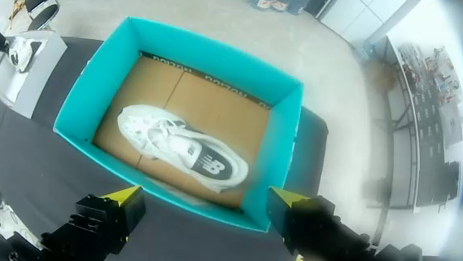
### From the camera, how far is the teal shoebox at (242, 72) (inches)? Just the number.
13.8

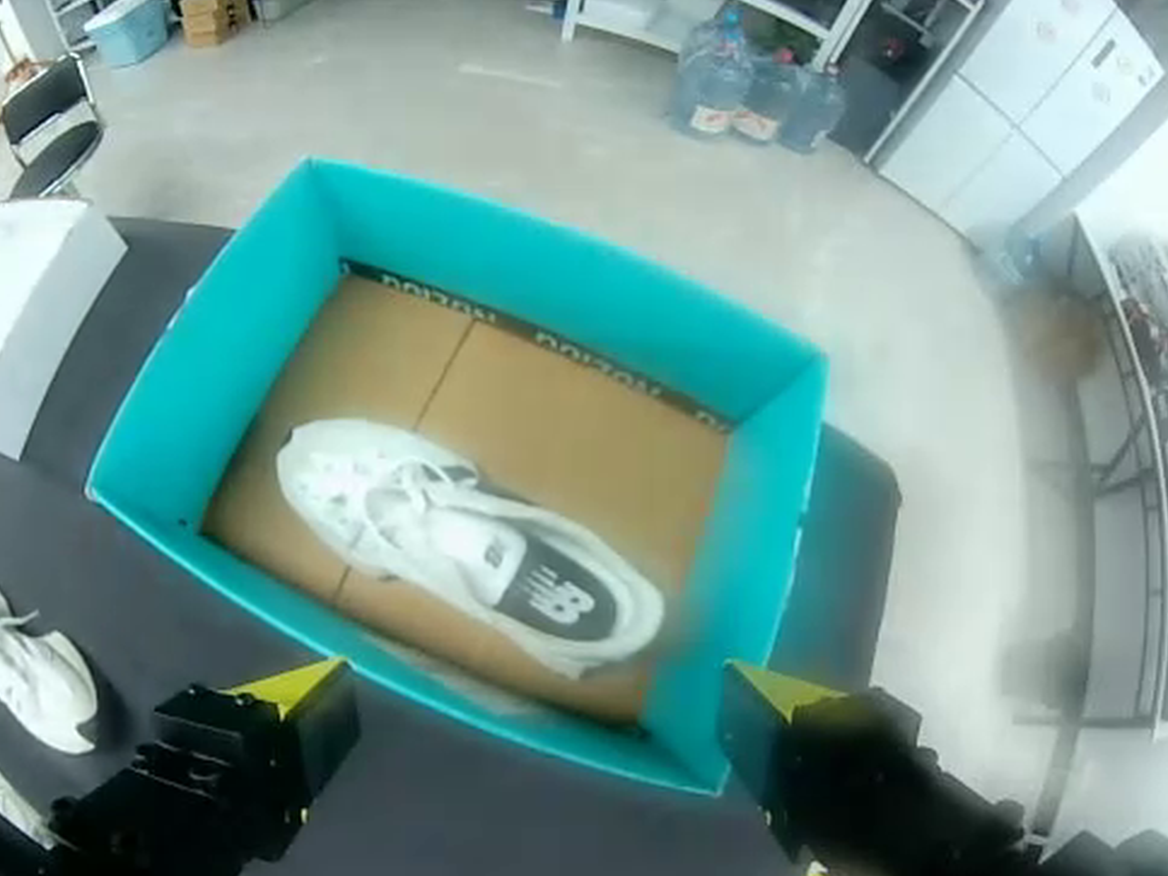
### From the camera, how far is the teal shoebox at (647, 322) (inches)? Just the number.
13.9

